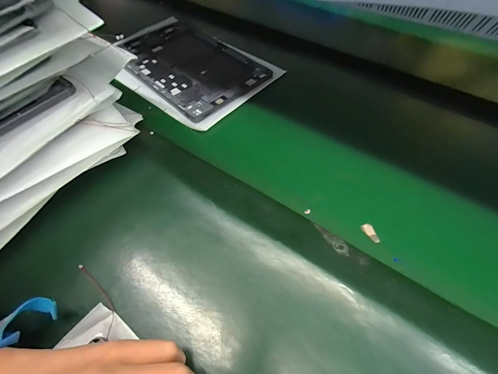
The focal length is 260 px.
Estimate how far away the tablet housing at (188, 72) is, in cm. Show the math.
Endpoints: (122, 45), (272, 76)
Physical span ≈ 26.5 cm
Apparent span = √((272 - 122)² + (76 - 45)²) = 153 px
Depth = focal length × physical span / apparent span = 260 × 26.5 / 153 = 45.0 cm
